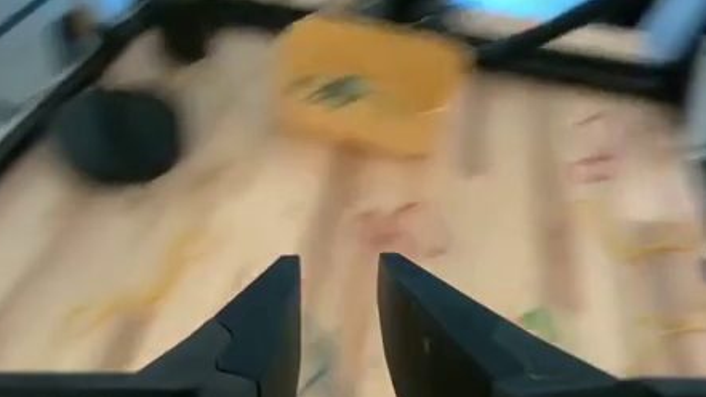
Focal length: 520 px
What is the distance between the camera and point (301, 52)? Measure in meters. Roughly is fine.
0.64 meters

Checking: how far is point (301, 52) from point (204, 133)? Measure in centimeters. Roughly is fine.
16 centimeters

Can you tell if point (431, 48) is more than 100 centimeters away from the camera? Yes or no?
No

